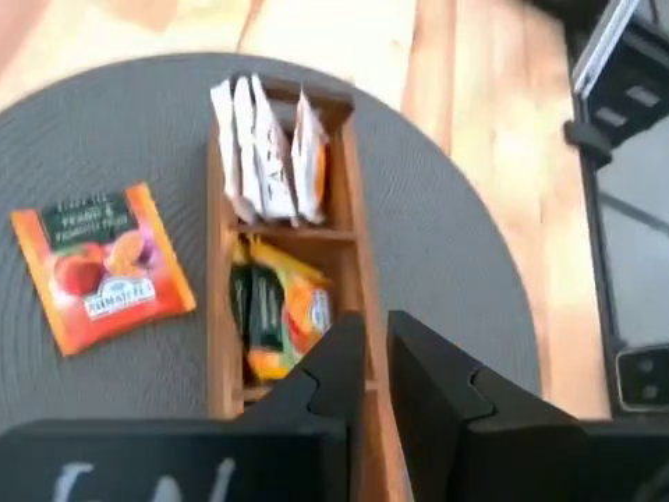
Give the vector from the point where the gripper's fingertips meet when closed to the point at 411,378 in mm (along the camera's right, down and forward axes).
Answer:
(4, 3, -27)

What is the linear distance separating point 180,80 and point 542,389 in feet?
1.059

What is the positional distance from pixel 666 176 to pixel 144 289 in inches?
96.12

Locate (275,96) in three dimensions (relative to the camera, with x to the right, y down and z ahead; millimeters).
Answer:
(-31, -80, 234)

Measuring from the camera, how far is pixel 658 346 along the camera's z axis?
31.5 cm

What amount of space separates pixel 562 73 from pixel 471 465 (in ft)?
1.776

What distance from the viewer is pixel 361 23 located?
0.391m

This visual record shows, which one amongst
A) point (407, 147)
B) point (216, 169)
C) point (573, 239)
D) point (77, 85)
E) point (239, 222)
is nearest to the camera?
point (239, 222)

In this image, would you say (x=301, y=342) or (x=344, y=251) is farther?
(x=344, y=251)

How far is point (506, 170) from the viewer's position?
390 mm

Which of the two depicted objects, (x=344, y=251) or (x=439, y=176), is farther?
(x=439, y=176)

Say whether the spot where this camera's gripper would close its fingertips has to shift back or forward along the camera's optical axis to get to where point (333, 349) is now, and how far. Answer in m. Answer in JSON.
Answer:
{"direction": "back", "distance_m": 0.027}

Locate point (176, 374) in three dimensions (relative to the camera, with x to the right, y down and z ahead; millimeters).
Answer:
(-79, 62, 225)

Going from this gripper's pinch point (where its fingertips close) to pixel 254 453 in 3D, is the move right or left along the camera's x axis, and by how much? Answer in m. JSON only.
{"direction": "left", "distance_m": 0.017}

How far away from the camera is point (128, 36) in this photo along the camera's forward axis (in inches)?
11.59

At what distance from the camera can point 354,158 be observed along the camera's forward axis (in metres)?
0.261

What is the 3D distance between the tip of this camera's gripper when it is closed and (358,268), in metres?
0.129

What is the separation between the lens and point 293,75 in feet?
1.095

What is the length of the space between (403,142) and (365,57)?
0.282 feet

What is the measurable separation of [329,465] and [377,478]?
0.633 ft

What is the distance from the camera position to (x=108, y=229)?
0.772ft

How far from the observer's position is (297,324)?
22.0cm

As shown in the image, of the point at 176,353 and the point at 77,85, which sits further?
the point at 77,85

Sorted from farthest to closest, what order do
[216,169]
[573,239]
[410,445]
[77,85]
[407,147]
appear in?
[573,239]
[407,147]
[77,85]
[216,169]
[410,445]

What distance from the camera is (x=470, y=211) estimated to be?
35.1cm

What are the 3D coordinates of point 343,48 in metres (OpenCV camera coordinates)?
(0.007, -0.166, 0.370)

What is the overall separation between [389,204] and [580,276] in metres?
0.183
